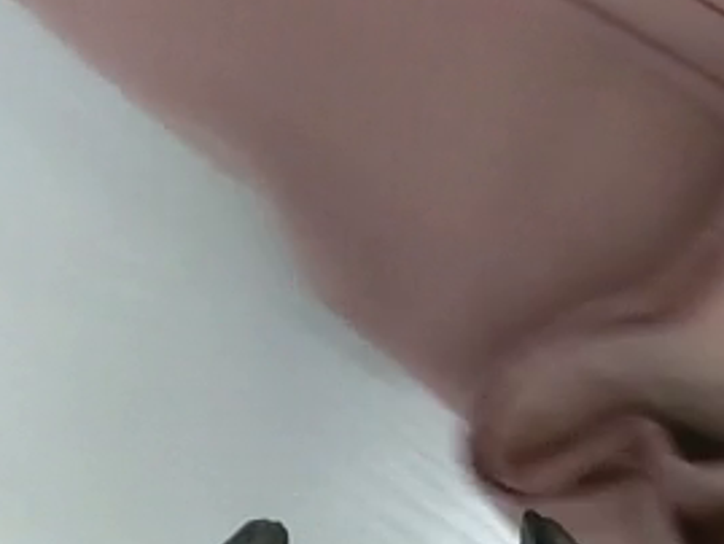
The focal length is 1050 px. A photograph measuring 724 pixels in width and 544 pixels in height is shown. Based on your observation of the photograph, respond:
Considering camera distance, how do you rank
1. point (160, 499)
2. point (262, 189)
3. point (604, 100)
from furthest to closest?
1. point (160, 499)
2. point (262, 189)
3. point (604, 100)

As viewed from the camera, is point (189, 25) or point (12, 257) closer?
point (189, 25)

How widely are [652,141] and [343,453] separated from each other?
72 mm

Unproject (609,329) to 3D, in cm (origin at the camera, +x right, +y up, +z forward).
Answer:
(3.4, -0.8, 14.4)

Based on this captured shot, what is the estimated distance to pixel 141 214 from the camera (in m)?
0.18

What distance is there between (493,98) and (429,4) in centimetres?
1.6

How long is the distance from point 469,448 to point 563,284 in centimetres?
2.9

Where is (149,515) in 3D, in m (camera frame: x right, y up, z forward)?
(-0.040, -0.045, 0.193)

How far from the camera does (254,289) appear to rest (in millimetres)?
175

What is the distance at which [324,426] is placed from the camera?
17.8 centimetres

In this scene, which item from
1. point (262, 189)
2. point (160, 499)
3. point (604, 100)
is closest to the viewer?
point (604, 100)

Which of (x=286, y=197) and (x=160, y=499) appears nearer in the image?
(x=286, y=197)

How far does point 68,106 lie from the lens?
0.18m

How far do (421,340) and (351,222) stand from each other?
0.02m

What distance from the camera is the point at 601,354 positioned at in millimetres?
144

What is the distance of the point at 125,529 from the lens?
196 mm

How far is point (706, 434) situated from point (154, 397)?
0.311 ft

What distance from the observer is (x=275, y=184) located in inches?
6.64

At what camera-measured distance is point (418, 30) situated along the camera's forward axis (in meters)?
0.16

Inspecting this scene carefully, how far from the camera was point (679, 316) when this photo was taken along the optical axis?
13.8cm

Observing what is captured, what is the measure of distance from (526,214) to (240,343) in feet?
0.18

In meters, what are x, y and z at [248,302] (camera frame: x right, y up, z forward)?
(-0.019, -0.005, 0.176)

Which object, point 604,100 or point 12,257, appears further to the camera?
point 12,257
